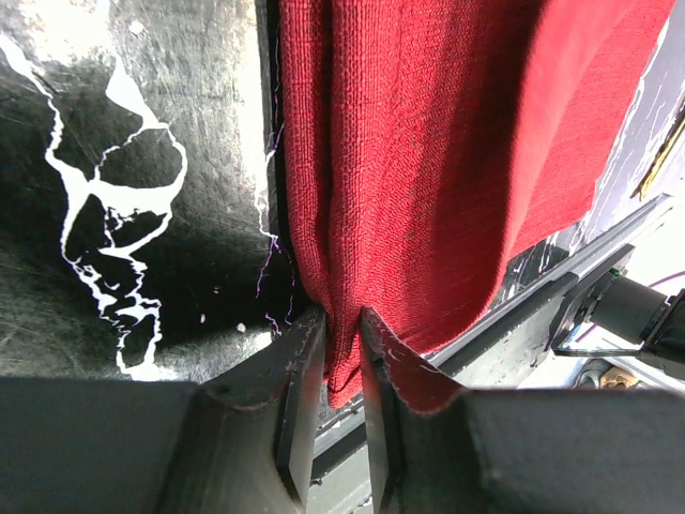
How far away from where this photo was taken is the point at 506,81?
0.149 meters

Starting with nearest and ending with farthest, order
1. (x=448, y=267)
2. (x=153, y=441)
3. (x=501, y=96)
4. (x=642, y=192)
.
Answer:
(x=153, y=441) → (x=501, y=96) → (x=448, y=267) → (x=642, y=192)

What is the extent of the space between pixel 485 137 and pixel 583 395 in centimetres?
14.0

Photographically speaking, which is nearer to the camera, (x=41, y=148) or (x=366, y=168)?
(x=41, y=148)

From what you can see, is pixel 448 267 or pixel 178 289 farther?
pixel 448 267

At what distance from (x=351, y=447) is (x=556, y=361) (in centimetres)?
40.1

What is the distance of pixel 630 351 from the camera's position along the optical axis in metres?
0.418

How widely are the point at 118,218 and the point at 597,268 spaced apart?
0.492 m

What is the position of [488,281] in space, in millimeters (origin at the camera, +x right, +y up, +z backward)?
(63, -9, -182)

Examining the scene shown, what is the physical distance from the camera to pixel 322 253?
0.415ft

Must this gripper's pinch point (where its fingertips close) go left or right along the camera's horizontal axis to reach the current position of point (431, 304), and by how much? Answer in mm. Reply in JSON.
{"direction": "right", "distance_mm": 40}

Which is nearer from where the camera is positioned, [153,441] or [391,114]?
[153,441]

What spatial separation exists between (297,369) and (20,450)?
0.060 metres

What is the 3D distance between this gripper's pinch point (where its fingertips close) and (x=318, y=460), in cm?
11.5

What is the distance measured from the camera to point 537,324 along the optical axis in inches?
15.08

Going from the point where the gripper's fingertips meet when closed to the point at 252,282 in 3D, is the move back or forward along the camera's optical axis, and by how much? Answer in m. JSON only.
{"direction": "back", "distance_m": 0.025}

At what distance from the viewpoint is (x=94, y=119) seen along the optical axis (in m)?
0.078

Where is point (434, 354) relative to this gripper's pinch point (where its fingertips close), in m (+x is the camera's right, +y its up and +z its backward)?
(0.060, -0.042, -0.121)

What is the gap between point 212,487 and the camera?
0.040 metres

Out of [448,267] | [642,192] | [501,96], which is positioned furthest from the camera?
[642,192]

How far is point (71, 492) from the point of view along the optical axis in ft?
0.093

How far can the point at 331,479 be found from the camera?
0.744ft

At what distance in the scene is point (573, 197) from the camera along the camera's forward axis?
267 mm

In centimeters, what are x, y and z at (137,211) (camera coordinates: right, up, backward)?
(-4.5, 1.1, -9.1)

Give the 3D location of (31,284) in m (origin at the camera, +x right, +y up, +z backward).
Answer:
(-0.063, -0.005, -0.083)

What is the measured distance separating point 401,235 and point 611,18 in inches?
6.05
